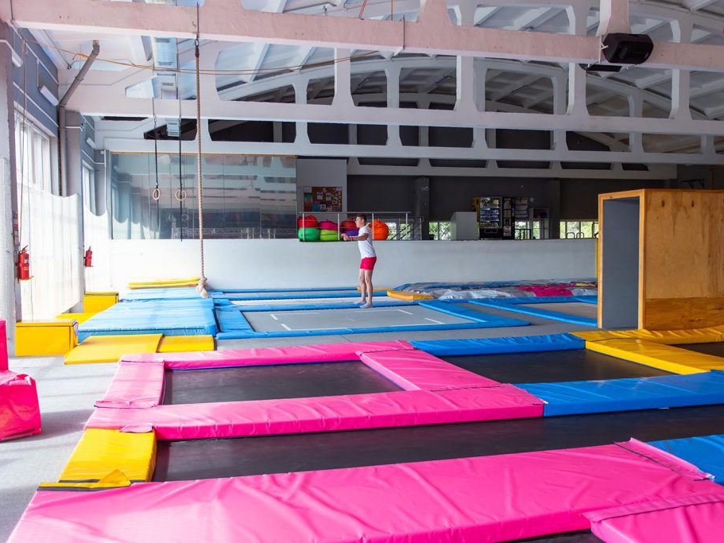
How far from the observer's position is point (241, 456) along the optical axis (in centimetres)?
297

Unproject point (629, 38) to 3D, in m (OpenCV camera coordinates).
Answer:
(3.07, -2.67, 7.17)

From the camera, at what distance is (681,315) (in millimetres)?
6536

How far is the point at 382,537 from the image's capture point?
6.66 feet

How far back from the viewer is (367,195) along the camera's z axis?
64.6 ft

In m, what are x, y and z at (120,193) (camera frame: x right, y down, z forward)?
(-5.36, -1.73, 13.93)

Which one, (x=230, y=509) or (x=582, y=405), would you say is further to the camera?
(x=582, y=405)

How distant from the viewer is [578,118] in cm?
1142

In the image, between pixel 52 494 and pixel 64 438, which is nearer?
pixel 52 494

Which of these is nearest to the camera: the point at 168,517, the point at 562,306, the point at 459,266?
the point at 168,517

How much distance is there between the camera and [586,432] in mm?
3327

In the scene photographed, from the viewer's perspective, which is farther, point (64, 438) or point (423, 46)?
point (423, 46)

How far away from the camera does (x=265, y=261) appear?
13324 millimetres

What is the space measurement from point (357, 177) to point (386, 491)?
17.6m

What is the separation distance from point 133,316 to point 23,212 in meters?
1.70

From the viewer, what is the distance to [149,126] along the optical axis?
13.5 metres

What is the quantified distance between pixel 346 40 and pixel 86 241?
666 cm

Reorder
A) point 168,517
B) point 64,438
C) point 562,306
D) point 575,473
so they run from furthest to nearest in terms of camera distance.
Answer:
point 562,306 → point 64,438 → point 575,473 → point 168,517

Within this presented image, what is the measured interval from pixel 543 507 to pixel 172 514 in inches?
51.6

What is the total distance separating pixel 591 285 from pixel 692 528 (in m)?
10.5

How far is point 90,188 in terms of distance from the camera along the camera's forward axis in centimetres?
1310

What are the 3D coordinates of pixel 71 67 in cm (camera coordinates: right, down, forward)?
(-449, -315, 973)

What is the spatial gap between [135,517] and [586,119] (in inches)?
439
